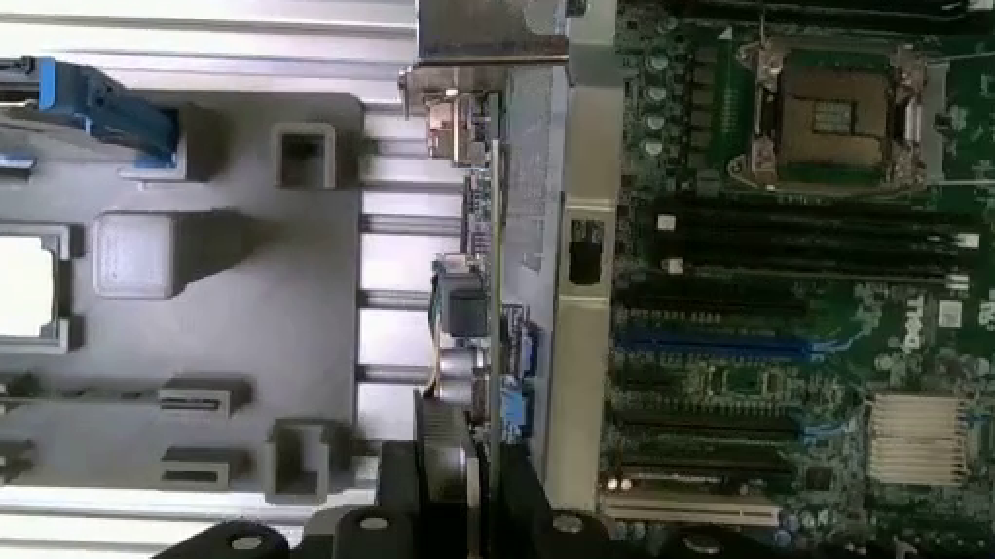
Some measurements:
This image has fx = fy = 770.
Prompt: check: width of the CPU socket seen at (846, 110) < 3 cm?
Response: No

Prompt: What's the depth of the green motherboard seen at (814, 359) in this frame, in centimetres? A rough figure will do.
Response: 38 cm

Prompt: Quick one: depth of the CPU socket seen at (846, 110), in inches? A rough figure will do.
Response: 15 in

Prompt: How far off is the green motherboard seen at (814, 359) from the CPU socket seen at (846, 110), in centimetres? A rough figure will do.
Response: 12 cm

